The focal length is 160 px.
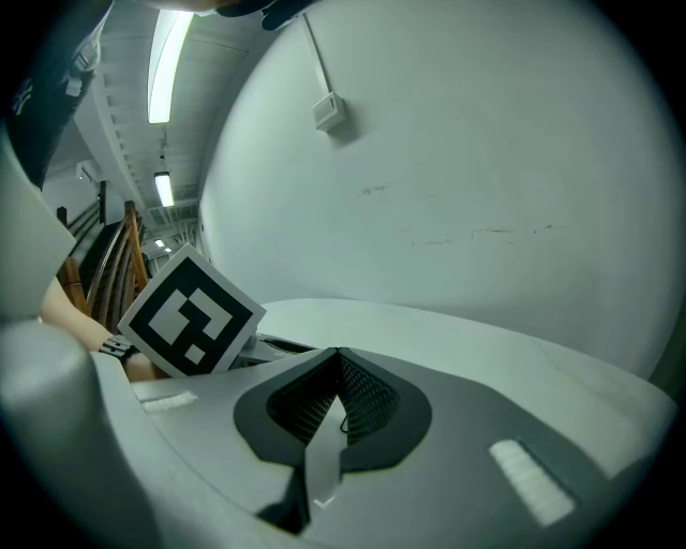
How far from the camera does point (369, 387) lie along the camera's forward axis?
0.074 m

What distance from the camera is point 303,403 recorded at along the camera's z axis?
6.9cm

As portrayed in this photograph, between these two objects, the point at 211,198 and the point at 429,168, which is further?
the point at 211,198

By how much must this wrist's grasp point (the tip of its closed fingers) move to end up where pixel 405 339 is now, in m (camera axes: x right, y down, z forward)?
(0.127, 0.075, 0.172)

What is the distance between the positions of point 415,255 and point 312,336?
29.8 centimetres

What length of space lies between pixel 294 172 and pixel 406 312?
0.578 meters

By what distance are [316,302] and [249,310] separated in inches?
18.83

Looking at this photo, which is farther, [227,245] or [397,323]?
[227,245]

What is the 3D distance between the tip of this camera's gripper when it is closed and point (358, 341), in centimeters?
21.8

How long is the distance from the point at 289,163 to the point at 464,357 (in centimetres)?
72.4

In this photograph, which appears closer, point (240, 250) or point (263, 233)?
point (263, 233)

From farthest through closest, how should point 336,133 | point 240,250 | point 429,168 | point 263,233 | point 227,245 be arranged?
point 227,245
point 240,250
point 263,233
point 336,133
point 429,168

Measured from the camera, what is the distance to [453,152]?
9.19 inches

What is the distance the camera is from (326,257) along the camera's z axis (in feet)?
1.762

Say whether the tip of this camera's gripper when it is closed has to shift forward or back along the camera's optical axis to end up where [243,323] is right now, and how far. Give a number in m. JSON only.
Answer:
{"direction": "back", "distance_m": 0.029}

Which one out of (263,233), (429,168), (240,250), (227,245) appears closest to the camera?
(429,168)

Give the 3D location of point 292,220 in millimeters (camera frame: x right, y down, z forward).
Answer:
(-190, -197, 600)

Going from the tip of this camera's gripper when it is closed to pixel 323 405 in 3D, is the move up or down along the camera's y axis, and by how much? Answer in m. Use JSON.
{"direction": "down", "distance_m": 0.032}

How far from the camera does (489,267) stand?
0.836 ft

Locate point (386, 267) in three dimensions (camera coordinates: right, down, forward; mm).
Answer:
(116, -9, 407)

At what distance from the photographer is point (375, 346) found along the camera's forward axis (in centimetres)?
27.7

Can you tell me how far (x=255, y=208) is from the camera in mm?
779

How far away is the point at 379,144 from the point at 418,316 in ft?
1.338

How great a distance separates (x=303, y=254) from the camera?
24.08 inches

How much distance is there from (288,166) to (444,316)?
26.60 inches

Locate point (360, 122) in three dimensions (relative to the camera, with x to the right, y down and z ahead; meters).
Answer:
(0.049, -0.371, 0.321)

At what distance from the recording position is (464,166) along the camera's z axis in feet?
0.759
